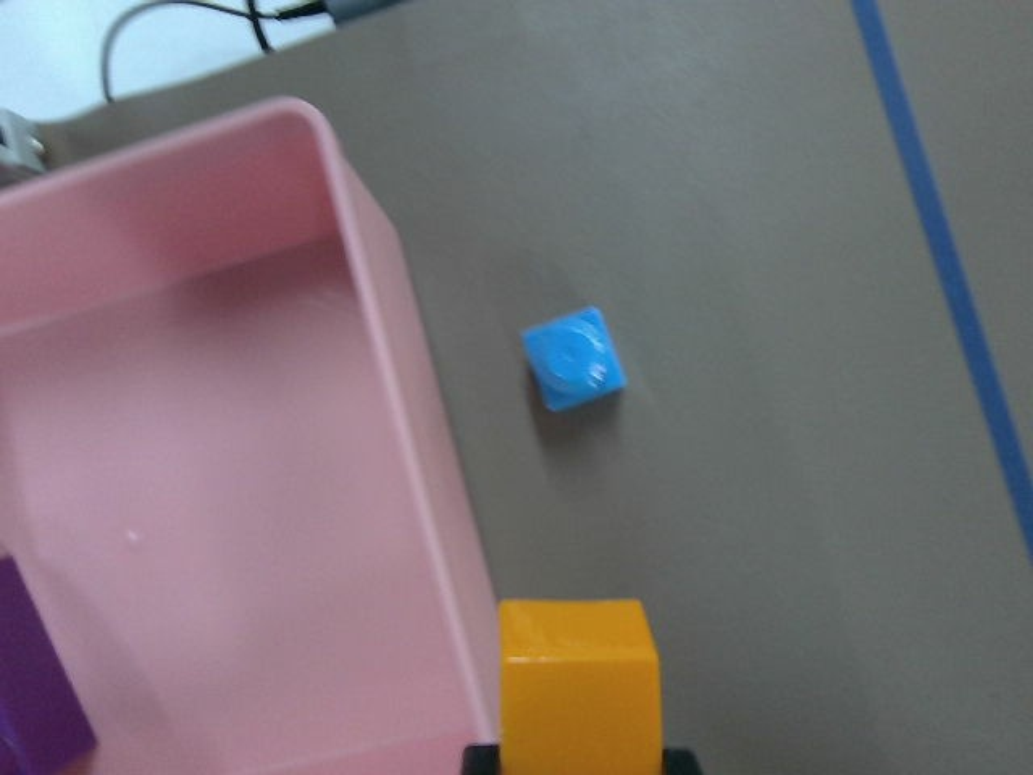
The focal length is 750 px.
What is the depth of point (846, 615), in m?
0.296
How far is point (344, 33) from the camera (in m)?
0.360
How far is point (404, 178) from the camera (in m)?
0.346
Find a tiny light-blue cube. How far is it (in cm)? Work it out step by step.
Location: (572, 354)
Opposite edges: (558, 319), (588, 401)
Apparent span = sqrt((588 - 558)^2 + (401 - 319)^2) = 87 px
Actual span: about 3.7 cm
Depth = focal length * actual span / apparent span = 750 * 3.7 / 87 = 31.9 cm
